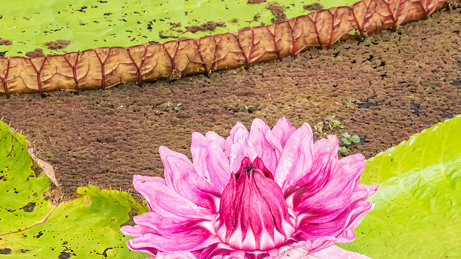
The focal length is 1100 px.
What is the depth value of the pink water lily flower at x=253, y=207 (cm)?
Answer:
109.5 centimeters.
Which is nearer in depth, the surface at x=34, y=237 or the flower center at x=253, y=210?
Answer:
The flower center at x=253, y=210.
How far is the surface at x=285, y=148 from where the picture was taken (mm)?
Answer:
1168 millimeters.
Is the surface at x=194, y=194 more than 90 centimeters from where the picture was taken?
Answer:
Yes.
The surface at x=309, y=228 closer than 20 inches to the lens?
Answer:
No.
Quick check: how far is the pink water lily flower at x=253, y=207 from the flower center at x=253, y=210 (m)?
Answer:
0.003 meters.
